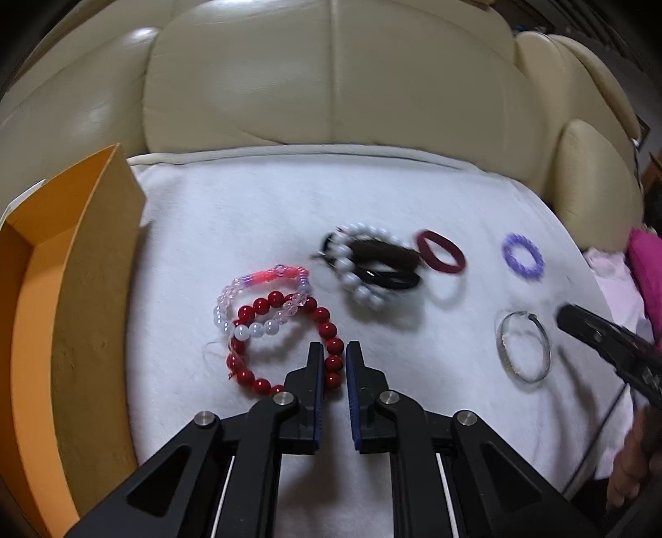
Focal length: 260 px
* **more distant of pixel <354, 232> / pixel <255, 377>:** Pixel <354, 232>.
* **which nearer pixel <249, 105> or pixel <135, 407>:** Pixel <135, 407>.
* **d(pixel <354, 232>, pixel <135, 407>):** 17.5 centimetres.
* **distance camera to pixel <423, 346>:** 14.2 centimetres.
